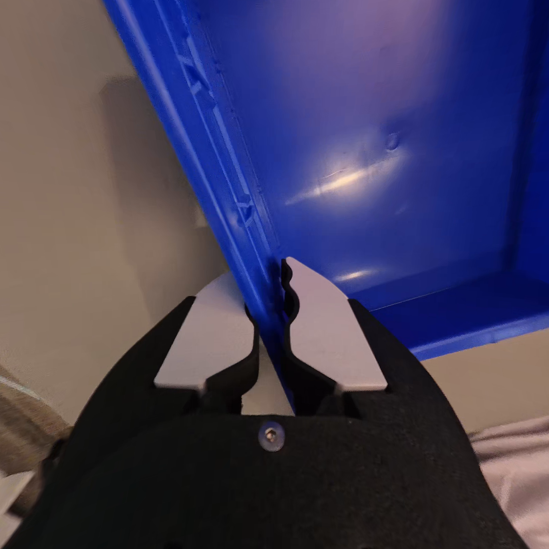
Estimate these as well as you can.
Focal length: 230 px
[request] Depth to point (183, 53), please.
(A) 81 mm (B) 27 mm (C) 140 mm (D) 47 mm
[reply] A
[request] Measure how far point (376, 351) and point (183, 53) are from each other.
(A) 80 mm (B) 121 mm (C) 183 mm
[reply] B
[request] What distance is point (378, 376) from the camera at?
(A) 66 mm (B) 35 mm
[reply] A
